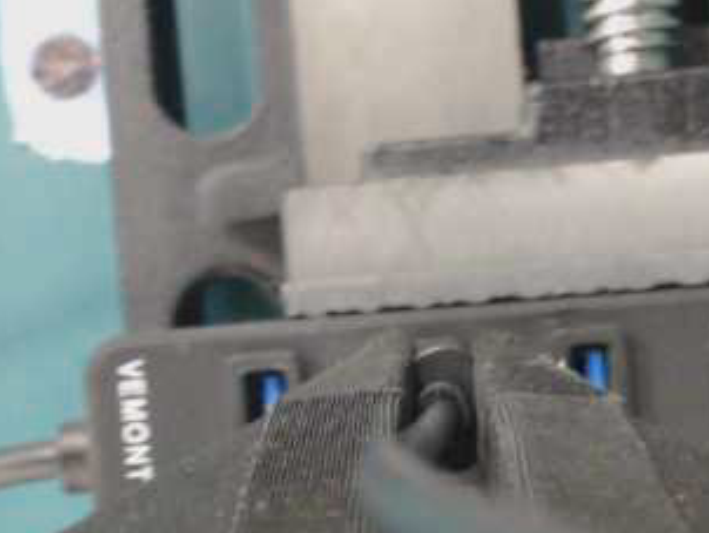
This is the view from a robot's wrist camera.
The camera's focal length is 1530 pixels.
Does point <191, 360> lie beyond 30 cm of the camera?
no
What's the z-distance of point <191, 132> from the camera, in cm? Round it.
approximately 25 cm
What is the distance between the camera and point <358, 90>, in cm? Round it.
approximately 22 cm
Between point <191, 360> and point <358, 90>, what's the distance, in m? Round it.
approximately 0.05 m
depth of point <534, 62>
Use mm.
approximately 231 mm
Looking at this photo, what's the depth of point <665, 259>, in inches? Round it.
approximately 8 in
